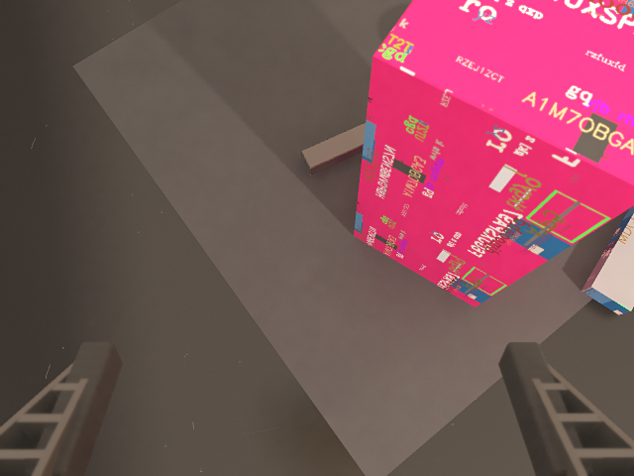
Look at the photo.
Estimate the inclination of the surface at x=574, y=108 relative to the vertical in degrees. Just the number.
90
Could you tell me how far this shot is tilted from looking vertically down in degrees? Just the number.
18
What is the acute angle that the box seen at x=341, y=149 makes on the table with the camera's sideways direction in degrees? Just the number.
26
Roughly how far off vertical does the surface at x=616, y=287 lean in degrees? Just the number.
90
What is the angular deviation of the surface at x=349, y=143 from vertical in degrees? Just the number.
89
